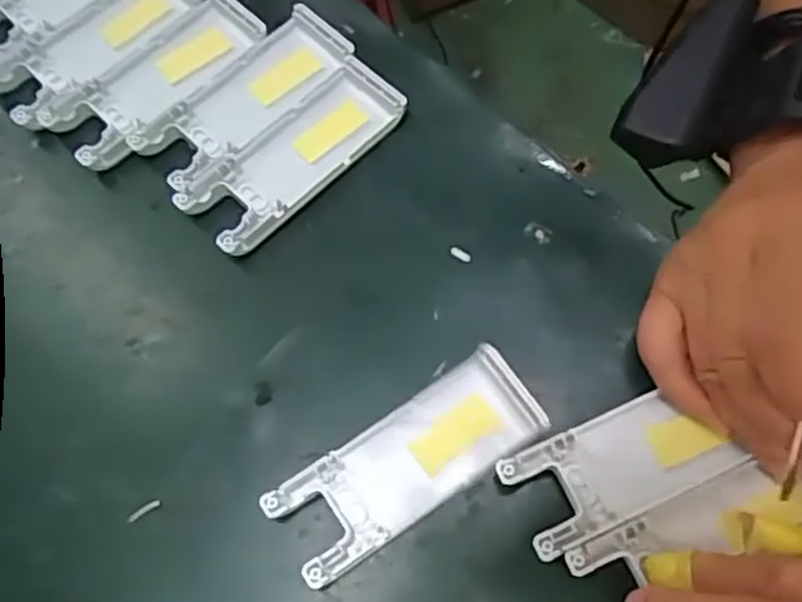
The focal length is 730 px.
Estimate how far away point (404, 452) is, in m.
0.274
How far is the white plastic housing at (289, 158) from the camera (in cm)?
32.5
